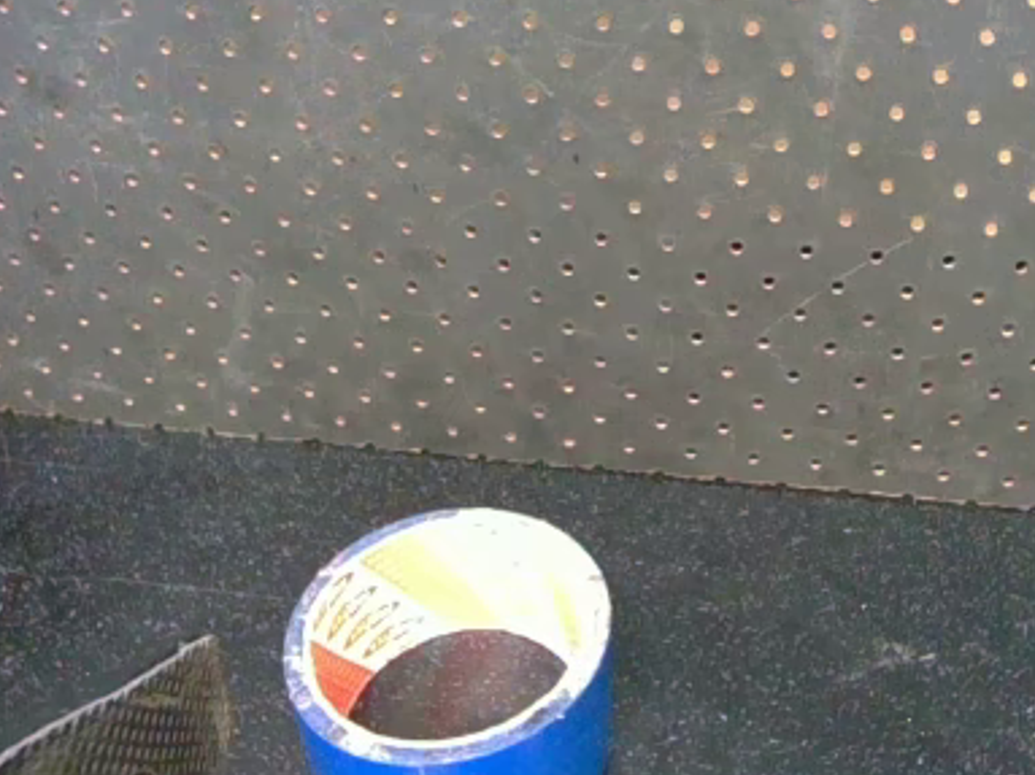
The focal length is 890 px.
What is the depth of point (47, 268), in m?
0.381
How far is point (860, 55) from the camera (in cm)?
29.8
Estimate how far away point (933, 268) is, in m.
0.324
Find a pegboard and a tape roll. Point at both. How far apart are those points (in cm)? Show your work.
Pegboard: pixel (914, 190), depth ≈ 31.4 cm
Tape roll: pixel (468, 584), depth ≈ 28.8 cm
Difference across the image ≈ 20.4 cm
Depth difference = 31.4 - 28.8 = 2.6 cm
Distance = sqrt(difference across the image^2 + depth difference^2) = sqrt(20.4^2 + 2.6^2) = 20.6 cm
